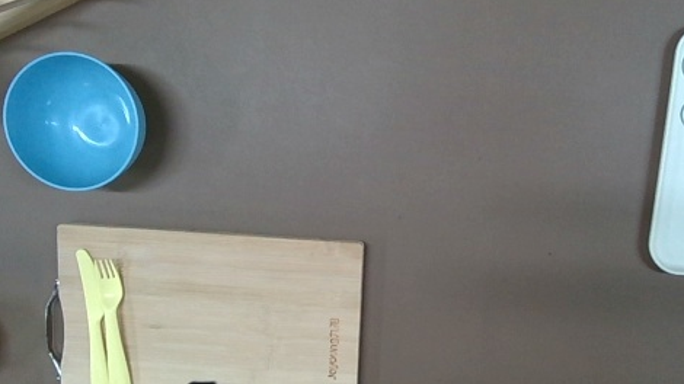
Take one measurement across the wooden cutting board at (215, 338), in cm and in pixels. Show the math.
Physical span ≈ 32.5 cm
Opposite edges: (64, 329), (359, 347)
Span in the image = √((359 − 64)² + (347 − 329)²) = 296 px
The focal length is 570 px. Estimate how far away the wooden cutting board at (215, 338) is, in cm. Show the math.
Depth = focal length × physical span / span in the image = 570 × 32.5 / 296 = 62.6 cm
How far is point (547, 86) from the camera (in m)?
0.591
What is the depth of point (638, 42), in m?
0.586
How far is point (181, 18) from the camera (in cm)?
58.4
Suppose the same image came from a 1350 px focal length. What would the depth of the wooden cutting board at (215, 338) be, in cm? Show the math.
Depth = focal length × physical span / span in the image = 1350 × 32.5 / 296 = 148.2 cm
